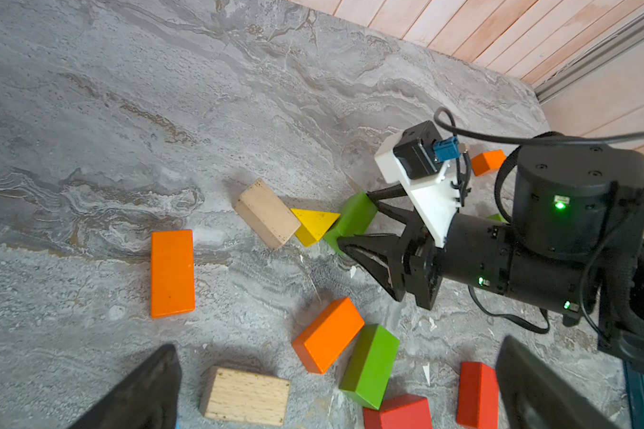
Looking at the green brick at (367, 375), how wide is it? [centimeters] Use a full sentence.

To grasp the green brick at (367, 375), the gripper must open about 3.8 cm.

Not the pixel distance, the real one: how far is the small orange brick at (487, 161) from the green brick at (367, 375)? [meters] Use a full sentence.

The distance from the small orange brick at (487, 161) to the green brick at (367, 375) is 0.354 m.

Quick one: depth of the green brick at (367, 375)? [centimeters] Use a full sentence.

Along the camera's viewing axis, the green brick at (367, 375) is 28.4 cm out.

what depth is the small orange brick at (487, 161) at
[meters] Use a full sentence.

The depth of the small orange brick at (487, 161) is 0.502 m.

